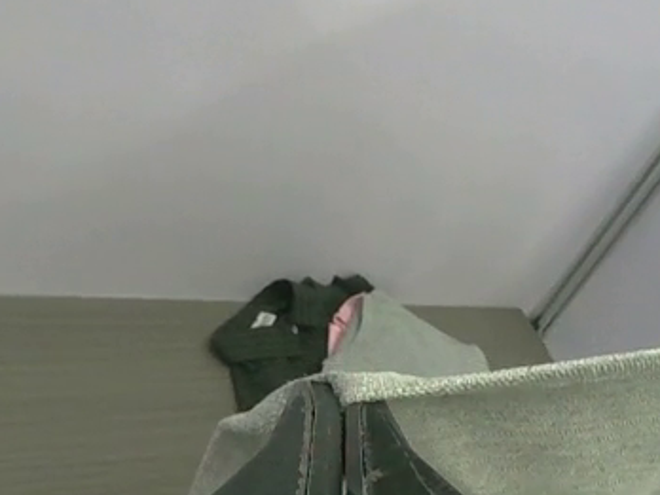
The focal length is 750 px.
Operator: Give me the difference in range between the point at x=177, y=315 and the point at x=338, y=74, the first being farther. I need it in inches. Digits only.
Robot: 5
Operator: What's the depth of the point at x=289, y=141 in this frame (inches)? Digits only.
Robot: 34
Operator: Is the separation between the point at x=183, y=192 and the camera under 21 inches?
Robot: No.
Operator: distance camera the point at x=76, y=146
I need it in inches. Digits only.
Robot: 31
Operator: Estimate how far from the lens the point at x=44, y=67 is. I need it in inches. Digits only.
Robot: 28
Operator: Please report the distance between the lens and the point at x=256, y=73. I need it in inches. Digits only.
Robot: 31
